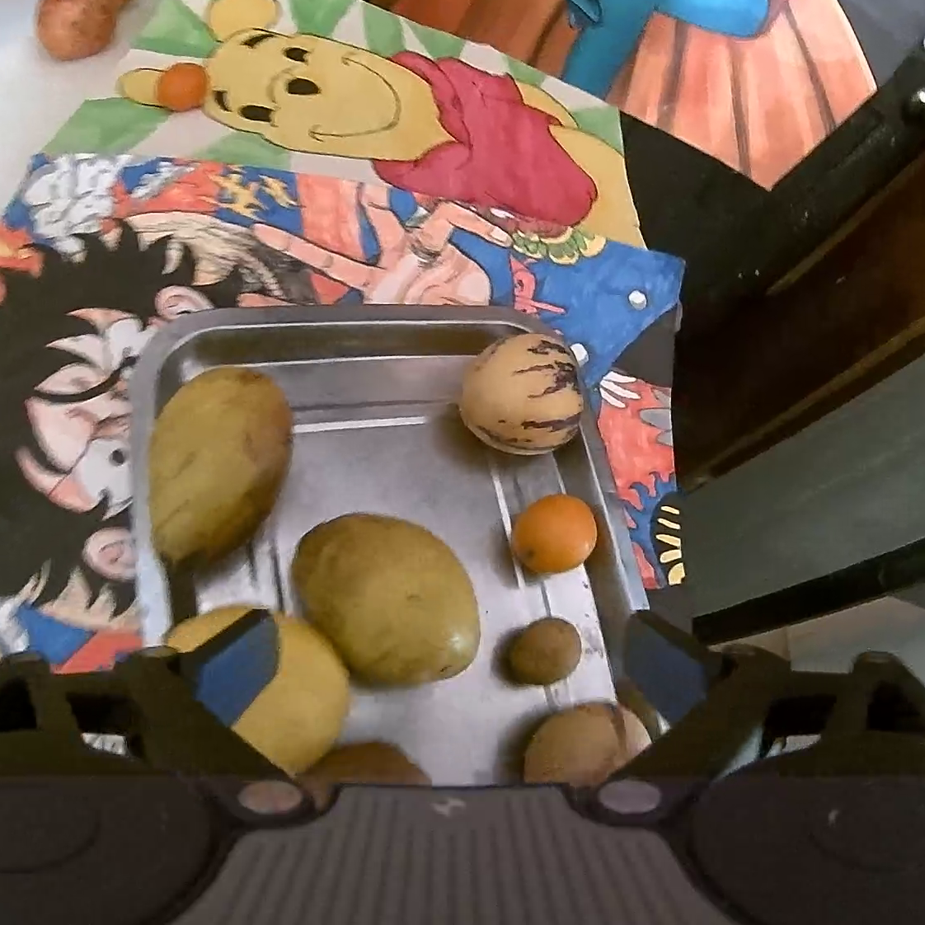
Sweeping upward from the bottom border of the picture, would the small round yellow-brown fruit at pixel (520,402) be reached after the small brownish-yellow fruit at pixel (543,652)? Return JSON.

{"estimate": "yes"}

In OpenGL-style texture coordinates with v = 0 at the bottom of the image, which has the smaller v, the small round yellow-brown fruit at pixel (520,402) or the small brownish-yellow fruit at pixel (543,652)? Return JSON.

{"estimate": "the small brownish-yellow fruit"}

